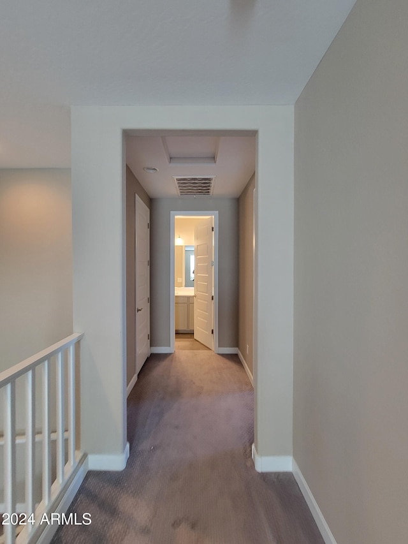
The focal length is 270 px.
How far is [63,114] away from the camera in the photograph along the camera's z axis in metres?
1.86

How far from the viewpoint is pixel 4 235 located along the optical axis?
2.96 metres

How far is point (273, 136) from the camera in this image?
175 centimetres

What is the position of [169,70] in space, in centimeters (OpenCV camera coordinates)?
(-18, -108, 143)

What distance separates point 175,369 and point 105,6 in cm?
340

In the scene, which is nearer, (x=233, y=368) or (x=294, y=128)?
(x=294, y=128)

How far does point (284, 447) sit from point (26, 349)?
278 centimetres

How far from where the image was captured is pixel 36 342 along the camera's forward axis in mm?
2949

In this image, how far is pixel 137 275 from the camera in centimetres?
326

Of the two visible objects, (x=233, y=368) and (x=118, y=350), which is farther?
(x=233, y=368)

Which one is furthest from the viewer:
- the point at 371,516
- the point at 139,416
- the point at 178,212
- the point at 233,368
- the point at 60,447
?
the point at 178,212

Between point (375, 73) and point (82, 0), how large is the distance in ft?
3.79

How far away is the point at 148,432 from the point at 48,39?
2.58 meters

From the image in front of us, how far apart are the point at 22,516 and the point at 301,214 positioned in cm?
250

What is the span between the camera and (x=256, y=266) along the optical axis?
5.91 ft

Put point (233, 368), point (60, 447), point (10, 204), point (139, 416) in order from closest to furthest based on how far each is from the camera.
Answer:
point (60, 447), point (139, 416), point (10, 204), point (233, 368)

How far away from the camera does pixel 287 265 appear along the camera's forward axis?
1.77 metres

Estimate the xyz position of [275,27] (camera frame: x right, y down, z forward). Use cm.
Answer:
(32, -108, 118)

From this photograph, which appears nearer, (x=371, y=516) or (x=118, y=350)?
(x=371, y=516)

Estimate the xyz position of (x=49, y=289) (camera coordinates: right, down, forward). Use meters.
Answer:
(-1.73, 0.19, 2.98)

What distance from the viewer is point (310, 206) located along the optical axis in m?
1.50

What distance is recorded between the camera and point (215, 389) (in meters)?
2.94

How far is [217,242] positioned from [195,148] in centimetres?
186
